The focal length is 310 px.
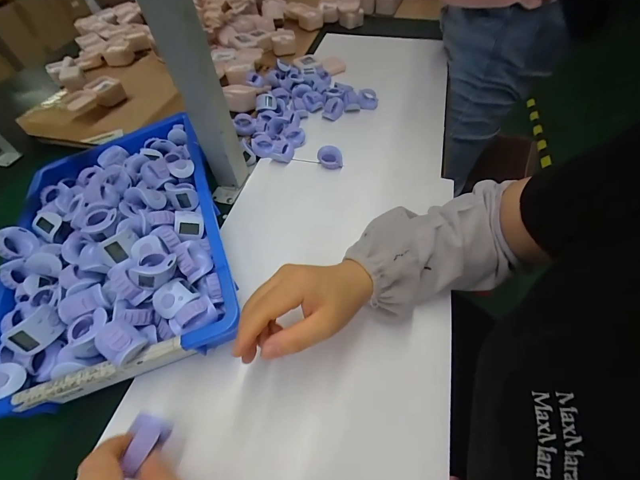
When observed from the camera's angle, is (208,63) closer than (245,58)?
Yes

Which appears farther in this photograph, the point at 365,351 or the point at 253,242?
the point at 253,242

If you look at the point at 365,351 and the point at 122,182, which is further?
the point at 122,182

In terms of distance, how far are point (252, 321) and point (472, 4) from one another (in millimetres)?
675

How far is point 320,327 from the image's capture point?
253 mm

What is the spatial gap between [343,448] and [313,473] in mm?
34

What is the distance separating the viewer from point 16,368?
28.1cm

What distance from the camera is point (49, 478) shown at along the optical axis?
113.0 cm

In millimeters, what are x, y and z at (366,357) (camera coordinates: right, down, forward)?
(49, 125, 332)

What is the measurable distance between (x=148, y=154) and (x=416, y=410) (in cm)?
46.7

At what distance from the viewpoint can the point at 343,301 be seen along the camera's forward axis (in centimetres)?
26.7

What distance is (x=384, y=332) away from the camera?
0.337 m

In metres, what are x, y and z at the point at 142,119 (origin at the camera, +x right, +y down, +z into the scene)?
(-0.456, -0.310, 0.802)

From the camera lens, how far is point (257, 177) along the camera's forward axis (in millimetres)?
508

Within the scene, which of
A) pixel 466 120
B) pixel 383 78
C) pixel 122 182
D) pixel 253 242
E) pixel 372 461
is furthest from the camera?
pixel 383 78

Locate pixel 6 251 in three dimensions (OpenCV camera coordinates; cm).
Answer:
(-35.0, 1.3, 35.0)

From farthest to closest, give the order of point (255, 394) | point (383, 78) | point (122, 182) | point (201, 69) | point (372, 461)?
point (383, 78), point (122, 182), point (201, 69), point (255, 394), point (372, 461)

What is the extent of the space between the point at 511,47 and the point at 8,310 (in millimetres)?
828

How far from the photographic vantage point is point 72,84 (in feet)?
2.073

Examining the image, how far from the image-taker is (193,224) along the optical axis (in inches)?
13.99

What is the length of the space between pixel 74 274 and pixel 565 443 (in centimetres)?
41.9

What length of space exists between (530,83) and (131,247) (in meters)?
0.733

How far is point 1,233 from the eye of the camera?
0.350 meters
